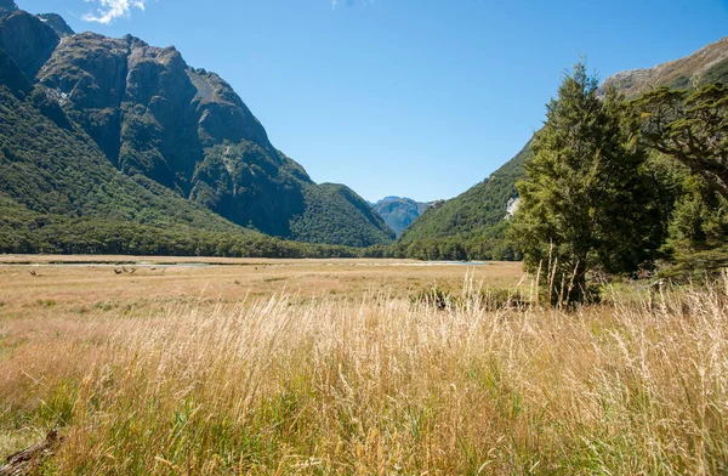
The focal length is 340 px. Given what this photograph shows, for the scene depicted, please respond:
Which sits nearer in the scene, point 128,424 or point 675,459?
point 675,459

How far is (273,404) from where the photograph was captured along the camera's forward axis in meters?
3.49

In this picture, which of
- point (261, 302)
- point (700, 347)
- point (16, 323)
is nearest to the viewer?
point (700, 347)

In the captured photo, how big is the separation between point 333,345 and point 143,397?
6.32 ft

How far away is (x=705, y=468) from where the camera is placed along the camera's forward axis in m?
1.93

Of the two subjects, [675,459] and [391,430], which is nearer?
[675,459]

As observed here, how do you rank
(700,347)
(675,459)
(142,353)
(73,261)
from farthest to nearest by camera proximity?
(73,261)
(142,353)
(700,347)
(675,459)

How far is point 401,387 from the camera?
10.4 feet

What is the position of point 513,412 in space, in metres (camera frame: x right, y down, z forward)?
(1.29, 1.49, 2.91)

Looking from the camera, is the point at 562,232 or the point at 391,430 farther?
the point at 562,232

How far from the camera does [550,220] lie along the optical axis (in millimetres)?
15617

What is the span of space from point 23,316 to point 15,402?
17184 millimetres

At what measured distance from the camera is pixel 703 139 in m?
14.8

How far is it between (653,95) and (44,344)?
76.6ft

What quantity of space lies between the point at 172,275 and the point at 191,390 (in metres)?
48.8

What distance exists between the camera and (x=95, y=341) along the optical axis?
30.5 feet

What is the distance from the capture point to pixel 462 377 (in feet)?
10.3

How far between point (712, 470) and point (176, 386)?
4.22m

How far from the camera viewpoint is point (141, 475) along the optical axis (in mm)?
2486

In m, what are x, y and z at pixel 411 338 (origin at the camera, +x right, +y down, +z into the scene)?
(0.56, 1.16, 3.94)

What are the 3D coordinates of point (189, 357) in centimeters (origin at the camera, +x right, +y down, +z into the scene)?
(-195, 134, 379)

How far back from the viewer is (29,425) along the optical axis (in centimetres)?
411

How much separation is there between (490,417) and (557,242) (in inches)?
599
